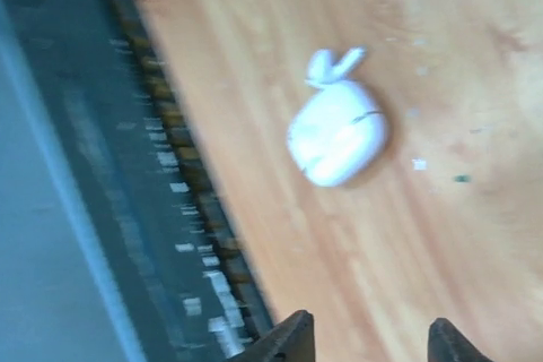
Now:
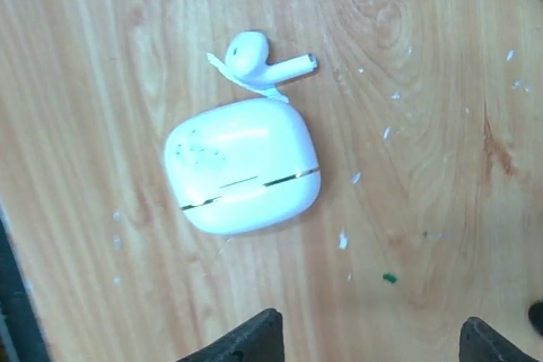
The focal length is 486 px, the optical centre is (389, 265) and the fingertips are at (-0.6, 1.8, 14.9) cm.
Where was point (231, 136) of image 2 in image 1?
[317, 113]
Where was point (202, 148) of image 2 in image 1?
[303, 128]
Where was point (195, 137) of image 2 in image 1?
[299, 123]
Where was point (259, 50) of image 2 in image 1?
[324, 57]
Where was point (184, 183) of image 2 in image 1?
[300, 156]
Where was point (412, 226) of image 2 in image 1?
[464, 130]
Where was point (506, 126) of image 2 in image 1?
[505, 16]
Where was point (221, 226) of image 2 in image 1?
[331, 178]
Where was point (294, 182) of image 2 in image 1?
[363, 123]
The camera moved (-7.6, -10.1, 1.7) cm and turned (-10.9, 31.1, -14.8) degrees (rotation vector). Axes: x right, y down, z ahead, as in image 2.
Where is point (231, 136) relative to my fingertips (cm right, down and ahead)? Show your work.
In image 1: (317, 113)
Lens distortion: small
Without the rotation = (317, 113) rotated by (10.9, -31.1, 14.8) degrees = (45, -117)
Disparity in y = -117 - 136 = -253 px
Pixels from centre = -117 - 265 = -382 px
Depth = (focal length * move down - pixels from centre * move ahead) / disparity = (486 * (-10.1) - (-382) * 1.7) / (-253) = (-4908.6 - (-649.4)) / (-253) = -4259.2 / (-253) = 16.8 cm
Right of the camera = (x - centre x) * depth / focal length = (231 - 389) * 16.8 / 486 = -5.5 cm
Down from the camera = (y - centre y) * depth / focal length = (136 - 265) * 16.8 / 486 = -4.5 cm
From the fingertips = (right, down, depth) - fingertips = (-5.5, -4.5, 16.8) - (-0.6, 1.8, 14.9) = (-4.9, -6.3, 1.9) cm
If I closed now, would that point be between the fingertips? no
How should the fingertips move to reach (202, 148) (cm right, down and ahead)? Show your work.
In image 1: (303, 128)
Lens distortion: small
Without the rotation = (303, 128) rotated by (10.9, -31.1, 14.8) degrees = (17, -107)
Disparity in y = -107 - 148 = -255 px
Pixels from centre = -107 - 265 = -372 px
Depth = (focal length * move down - pixels from centre * move ahead) / disparity = (486 * (-10.1) - (-372) * 1.7) / (-255) = (-4908.6 - (-632.4)) / (-255) = -4276.2 / (-255) = 16.8 cm
Right of the camera = (x - centre x) * depth / focal length = (202 - 389) * 16.8 / 486 = -6.5 cm
Down from the camera = (y - centre y) * depth / focal length = (148 - 265) * 16.8 / 486 = -4.0 cm
From the fingertips = (right, down, depth) - fingertips = (-6.5, -4.0, 16.8) - (-0.6, 1.8, 14.9) = (-5.9, -5.8, 1.9) cm
If I closed now, would that point be between the fingertips? no
